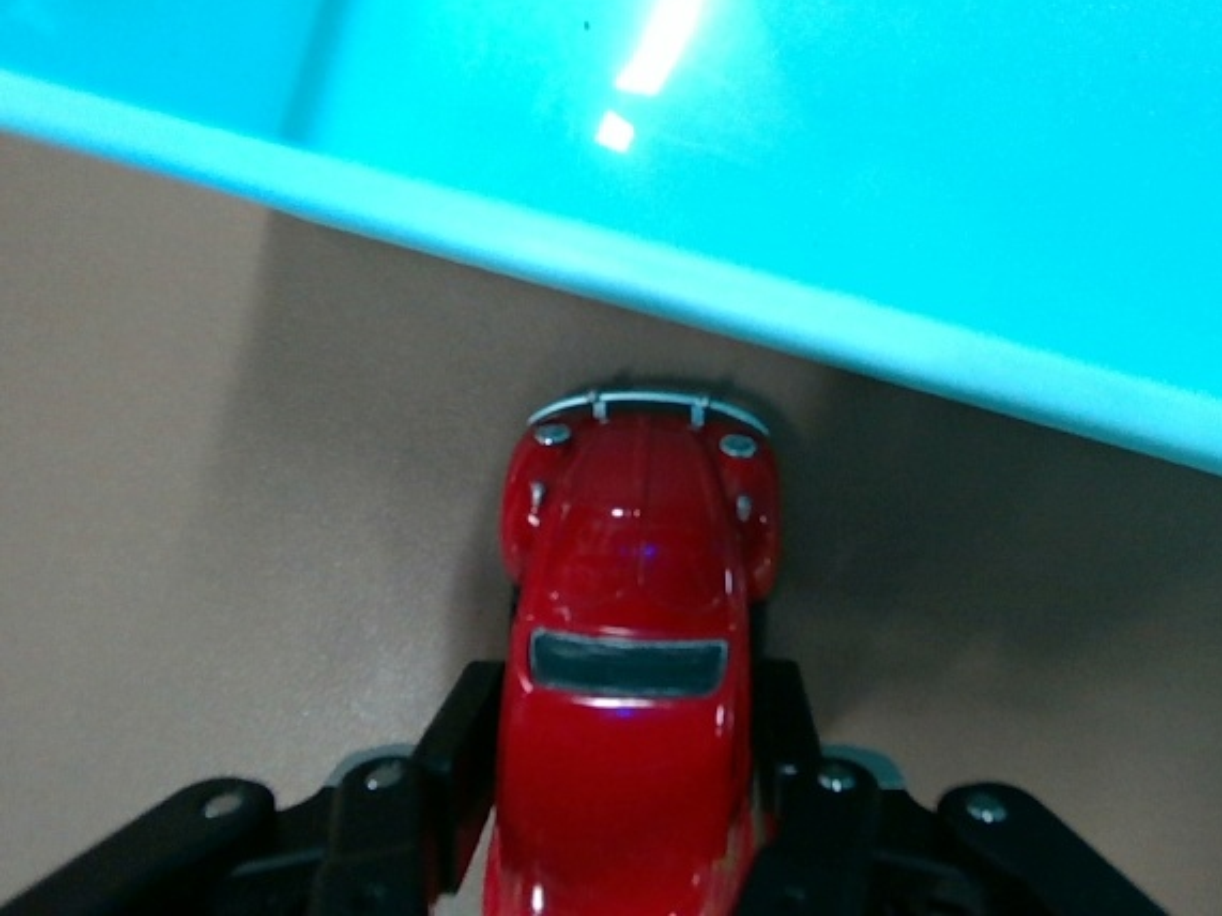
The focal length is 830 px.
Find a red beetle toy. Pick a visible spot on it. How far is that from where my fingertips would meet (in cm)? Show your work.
Where the fingertips would meet: at (635, 707), depth ≈ 16.4 cm
Red beetle toy: at (634, 628), depth ≈ 11.6 cm
Forward = object depth - fingertip depth = 11.6 - 16.4 = -4.8 cm
Right of the fingertips ≈ 0.3 cm
Down from the fingertips ≈ -2.8 cm
Distance = sqrt(forward^2 + right^2 + down^2) = sqrt((-4.8)^2 + 0.3^2 + (-2.8)^2) = 5.6 cm
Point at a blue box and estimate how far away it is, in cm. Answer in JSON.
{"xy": [902, 127], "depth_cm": 15.6}
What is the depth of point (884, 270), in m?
0.155
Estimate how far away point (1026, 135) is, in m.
0.156
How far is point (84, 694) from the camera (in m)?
0.156
